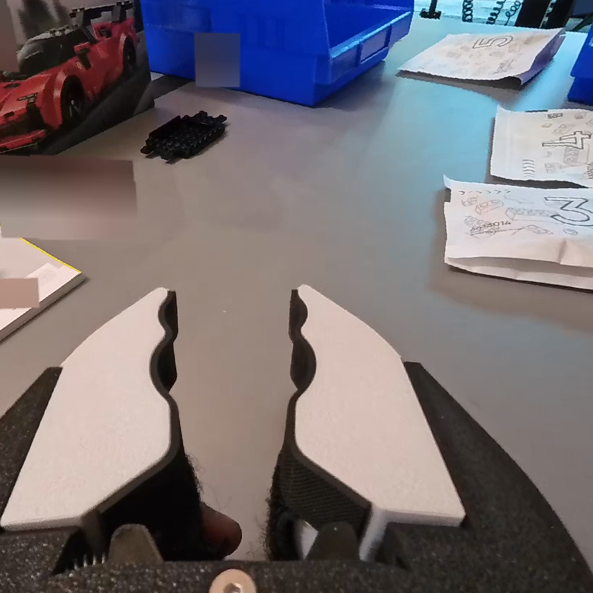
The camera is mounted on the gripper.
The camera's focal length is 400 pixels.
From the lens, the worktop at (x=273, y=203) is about 31.6 centimetres away.
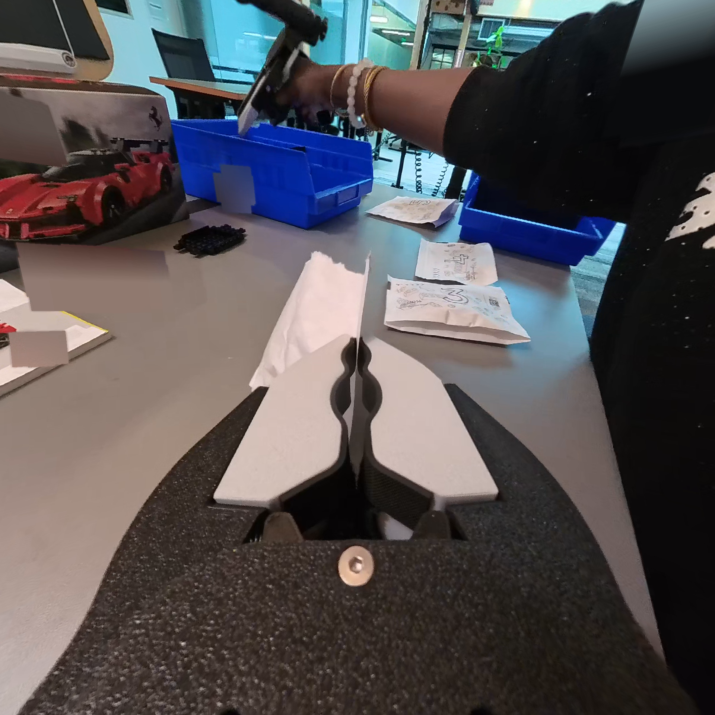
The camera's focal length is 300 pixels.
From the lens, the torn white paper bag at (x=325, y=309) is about 16.1 centimetres away.
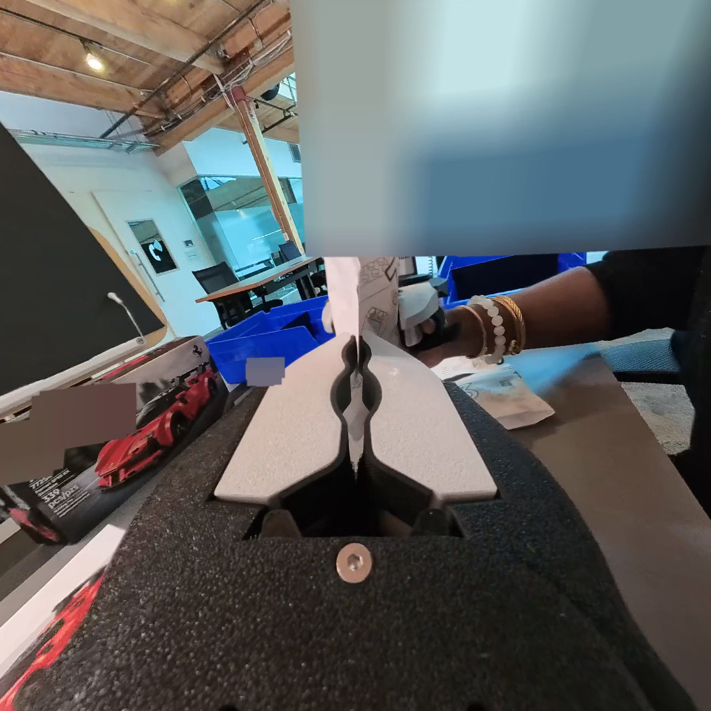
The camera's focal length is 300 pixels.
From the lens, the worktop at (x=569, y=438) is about 26.1 centimetres away.
